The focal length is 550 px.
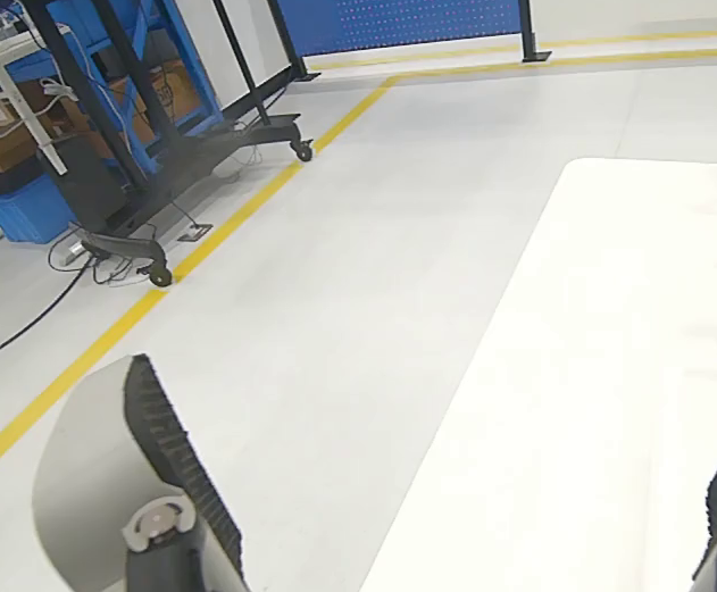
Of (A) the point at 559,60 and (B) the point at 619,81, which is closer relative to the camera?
(B) the point at 619,81

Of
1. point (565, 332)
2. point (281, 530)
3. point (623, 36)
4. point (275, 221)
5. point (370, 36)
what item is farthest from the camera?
point (370, 36)

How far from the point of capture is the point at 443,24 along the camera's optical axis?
3293mm

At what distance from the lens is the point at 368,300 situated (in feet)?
5.558

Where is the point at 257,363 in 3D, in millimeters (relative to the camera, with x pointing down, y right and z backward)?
(192, -283, -1604)

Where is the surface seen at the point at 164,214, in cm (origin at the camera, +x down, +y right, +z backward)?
(-34.6, -83.5, -262.7)

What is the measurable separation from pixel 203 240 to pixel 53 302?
1.966 ft

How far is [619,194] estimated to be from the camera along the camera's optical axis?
665 millimetres

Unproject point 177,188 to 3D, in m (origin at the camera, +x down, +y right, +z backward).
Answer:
(-0.443, -0.746, -2.534)

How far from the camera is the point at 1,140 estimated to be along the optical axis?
2.742 metres

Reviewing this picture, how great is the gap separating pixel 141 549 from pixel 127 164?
8.418 ft

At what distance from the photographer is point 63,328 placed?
2096 millimetres

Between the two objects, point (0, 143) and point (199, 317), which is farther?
point (0, 143)

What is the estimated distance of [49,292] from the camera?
2.365 m

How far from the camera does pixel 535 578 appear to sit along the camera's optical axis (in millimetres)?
314

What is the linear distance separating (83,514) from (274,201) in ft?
8.015

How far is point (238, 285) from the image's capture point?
198.3cm

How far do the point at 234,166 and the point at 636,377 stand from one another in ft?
9.036

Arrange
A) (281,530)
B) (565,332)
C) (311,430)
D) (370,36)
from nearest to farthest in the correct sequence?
(565,332) < (281,530) < (311,430) < (370,36)

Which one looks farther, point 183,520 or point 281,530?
point 281,530

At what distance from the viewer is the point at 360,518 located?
1073mm

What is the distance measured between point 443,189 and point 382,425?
1.164 metres

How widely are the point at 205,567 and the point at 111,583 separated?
0.015 meters
